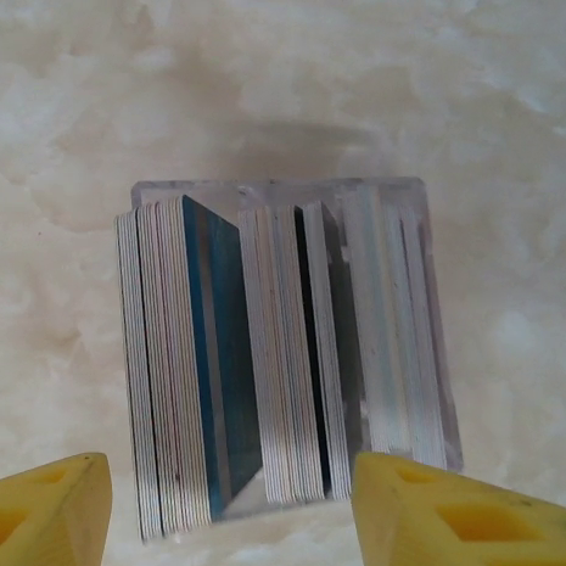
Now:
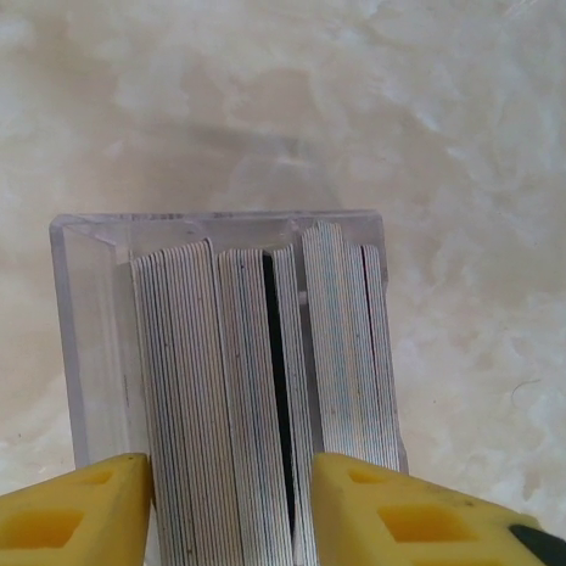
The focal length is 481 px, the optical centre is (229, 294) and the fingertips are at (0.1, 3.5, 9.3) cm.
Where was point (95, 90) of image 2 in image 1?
[223, 97]
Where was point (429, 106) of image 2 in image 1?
[533, 89]
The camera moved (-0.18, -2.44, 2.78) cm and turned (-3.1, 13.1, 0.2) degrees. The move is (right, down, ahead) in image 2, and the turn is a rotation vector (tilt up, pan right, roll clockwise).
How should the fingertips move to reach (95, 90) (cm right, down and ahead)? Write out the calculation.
Same point in image 1: (223, 97)
Lens distortion: small
Without the rotation = (223, 97) rotated by (3.1, -13.1, -0.2) degrees = (108, 59)
Parallax in y = 59 - 90 = -31 px
Pixels from centre = 59 - 294 = -235 px
Depth = (focal length * move down - pixels from centre * move ahead) / parallax = (481 * (-2.44) - (-235) * 2.78) / (-31) = (-1173.64 - (-653.3)) / (-31) = -520.34 / (-31) = 16.8 cm
Right of the camera = (x - centre x) * depth / focal length = (95 - 229) * 16.8 / 481 = -4.7 cm
Down from the camera = (y - centre y) * depth / focal length = (90 - 294) * 16.8 / 481 = -7.1 cm
From the fingertips = (right, down, depth) - fingertips = (-4.7, -7.1, 16.8) - (0.1, 3.5, 9.3) = (-4.8, -10.6, 7.5) cm
Is that point where the fingertips would close? no
